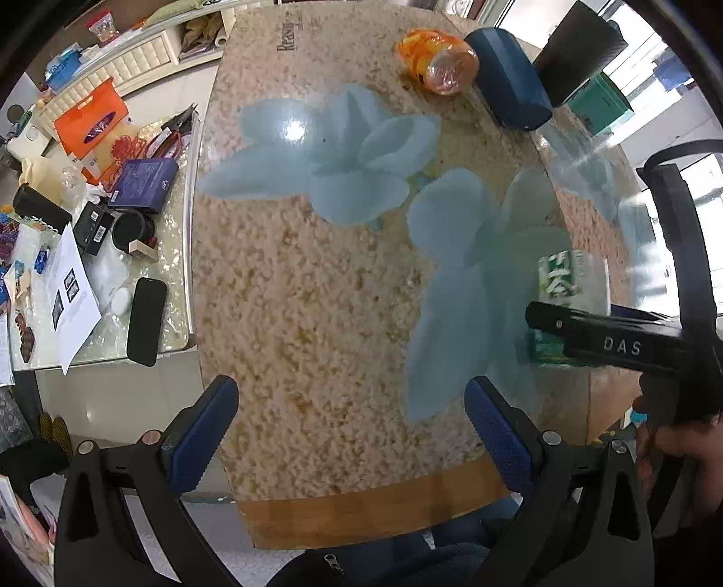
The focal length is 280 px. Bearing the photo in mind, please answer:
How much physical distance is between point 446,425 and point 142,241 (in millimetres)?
554

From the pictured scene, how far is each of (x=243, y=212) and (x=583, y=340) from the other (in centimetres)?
22.1

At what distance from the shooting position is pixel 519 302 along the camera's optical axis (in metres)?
0.188

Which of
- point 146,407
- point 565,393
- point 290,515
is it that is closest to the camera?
point 290,515

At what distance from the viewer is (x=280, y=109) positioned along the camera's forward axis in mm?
186

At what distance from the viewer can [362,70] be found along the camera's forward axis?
7.97 inches

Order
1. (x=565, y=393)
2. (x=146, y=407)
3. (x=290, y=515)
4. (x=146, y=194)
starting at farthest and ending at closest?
1. (x=146, y=407)
2. (x=146, y=194)
3. (x=565, y=393)
4. (x=290, y=515)

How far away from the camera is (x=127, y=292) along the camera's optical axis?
400 millimetres

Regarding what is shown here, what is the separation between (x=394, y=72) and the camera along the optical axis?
0.207 m

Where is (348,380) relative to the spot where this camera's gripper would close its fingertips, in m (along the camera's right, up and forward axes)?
(-0.004, -0.015, 0.037)

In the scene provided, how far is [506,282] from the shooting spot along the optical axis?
0.188m

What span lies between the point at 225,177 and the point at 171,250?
366 mm

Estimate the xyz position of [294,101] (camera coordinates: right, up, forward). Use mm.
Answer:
(-52, 170, 189)

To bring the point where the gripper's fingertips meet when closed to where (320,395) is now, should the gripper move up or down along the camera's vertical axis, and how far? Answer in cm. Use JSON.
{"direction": "down", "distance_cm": 2.4}

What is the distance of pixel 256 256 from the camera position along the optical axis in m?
0.170

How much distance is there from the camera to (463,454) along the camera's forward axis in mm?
169

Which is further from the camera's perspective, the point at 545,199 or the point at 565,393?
the point at 545,199

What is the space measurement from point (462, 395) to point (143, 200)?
595 mm

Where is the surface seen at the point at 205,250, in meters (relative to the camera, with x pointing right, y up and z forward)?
(-0.101, 0.034, 0.166)

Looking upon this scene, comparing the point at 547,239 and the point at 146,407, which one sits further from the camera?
the point at 146,407

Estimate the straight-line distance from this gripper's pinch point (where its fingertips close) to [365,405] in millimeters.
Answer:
48

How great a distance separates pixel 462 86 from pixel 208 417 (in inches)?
12.42

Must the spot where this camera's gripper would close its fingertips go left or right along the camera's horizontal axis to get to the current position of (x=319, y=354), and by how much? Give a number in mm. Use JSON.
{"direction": "left", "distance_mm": 22}

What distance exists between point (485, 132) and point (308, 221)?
19.1cm

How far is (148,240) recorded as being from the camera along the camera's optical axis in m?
0.415

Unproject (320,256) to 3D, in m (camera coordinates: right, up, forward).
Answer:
(-0.022, 0.028, 0.174)

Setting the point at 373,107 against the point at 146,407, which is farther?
the point at 146,407
